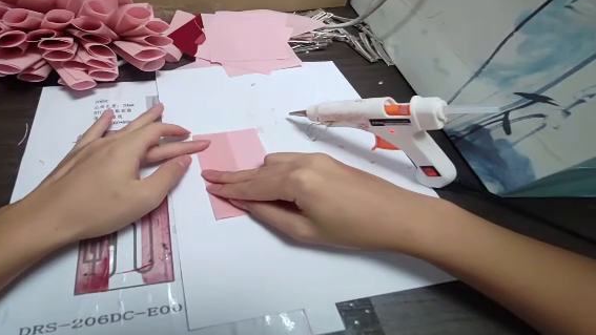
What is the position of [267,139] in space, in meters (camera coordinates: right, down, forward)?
(-0.028, -0.035, 0.310)

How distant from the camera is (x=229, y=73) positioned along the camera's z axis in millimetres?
345

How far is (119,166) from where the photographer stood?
205mm

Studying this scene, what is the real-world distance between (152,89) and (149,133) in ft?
0.391

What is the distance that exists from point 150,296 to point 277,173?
129 mm

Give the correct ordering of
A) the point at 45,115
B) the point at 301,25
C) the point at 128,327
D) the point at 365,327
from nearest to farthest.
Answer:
the point at 128,327
the point at 365,327
the point at 45,115
the point at 301,25

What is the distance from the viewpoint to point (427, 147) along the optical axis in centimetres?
28.5

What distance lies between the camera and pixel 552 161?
0.897ft

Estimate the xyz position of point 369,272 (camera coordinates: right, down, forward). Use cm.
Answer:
(4.4, 9.0, 26.3)

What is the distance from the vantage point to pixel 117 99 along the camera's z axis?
298 mm

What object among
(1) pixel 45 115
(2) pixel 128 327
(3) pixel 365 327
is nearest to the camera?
(2) pixel 128 327

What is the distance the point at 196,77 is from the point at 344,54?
7.67 inches

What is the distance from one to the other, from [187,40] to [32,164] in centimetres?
24.0

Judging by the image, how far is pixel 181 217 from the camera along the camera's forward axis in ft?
0.816

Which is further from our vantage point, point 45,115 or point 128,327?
point 45,115

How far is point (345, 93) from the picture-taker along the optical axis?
36.8cm

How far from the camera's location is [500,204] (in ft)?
1.072

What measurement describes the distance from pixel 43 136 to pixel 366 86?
0.334 meters

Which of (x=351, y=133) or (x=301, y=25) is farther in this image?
(x=301, y=25)

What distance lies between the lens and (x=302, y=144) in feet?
1.036

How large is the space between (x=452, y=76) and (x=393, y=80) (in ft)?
0.237

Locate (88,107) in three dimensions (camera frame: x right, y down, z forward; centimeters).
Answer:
(-20.1, -7.4, 28.5)
